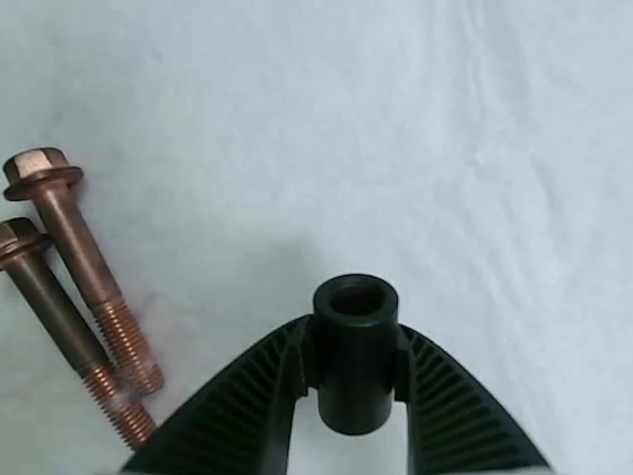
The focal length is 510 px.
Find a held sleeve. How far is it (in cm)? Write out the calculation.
Location: (356, 382)
Endpoints: (341, 276), (370, 432)
Size in the image = √((370 - 341)² + (432 - 276)²) = 159 px
True size ≈ 4.2 cm
Depth = focal length × true size / size in the image = 510 × 4.2 / 159 = 13.5 cm
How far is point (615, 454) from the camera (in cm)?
14.5
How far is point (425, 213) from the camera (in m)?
0.145
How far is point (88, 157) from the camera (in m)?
0.152
